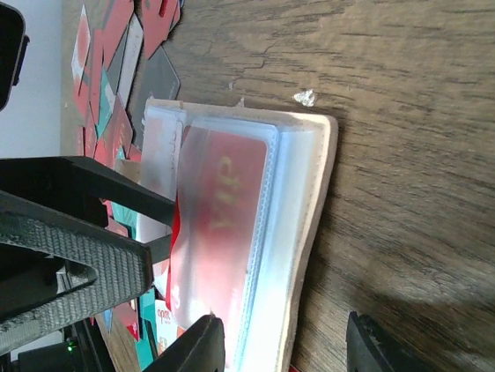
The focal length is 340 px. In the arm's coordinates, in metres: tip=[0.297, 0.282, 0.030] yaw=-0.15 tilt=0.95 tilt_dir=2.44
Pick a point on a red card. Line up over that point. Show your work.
Red card: at (99, 35)
Spot straight below the gripper: (330, 322)
Offset right in the image ≈ -0.280 m
Offset up in the image ≈ 0.199 m
Image right, in the arm's axes = (cos(yaw), sin(yaw)) = (cos(-0.15), sin(-0.15)) = (0.989, -0.149)
Image up, in the arm's axes = (-sin(yaw), cos(yaw)) = (0.149, 0.989)
Move = offset right × image right + offset up × image up = -0.280 × (0.989, -0.149) + 0.199 × (0.149, 0.989) = (-0.247, 0.239) m
Goal = tip + move = (0.297, 0.282) + (-0.247, 0.239) = (0.050, 0.521) m
Distance to move = √((-0.247)² + 0.239²) = 0.344 m
Already lined up (within 0.02 m)? 0.344 ≥ 0.02, so no
